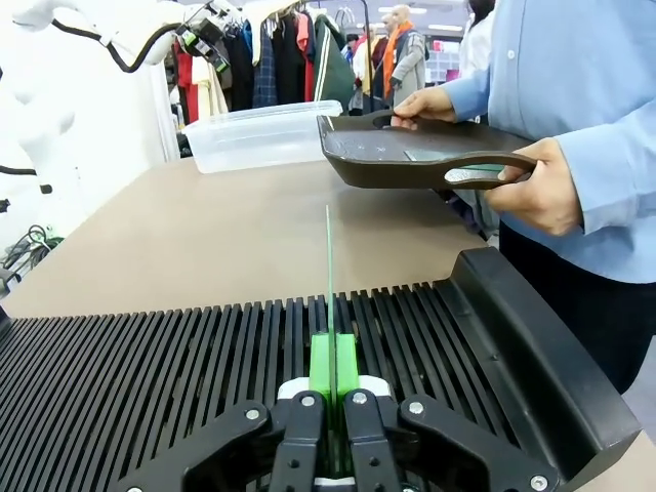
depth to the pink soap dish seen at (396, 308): not in this picture
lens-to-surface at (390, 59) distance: 2902 mm
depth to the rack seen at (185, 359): 227 mm
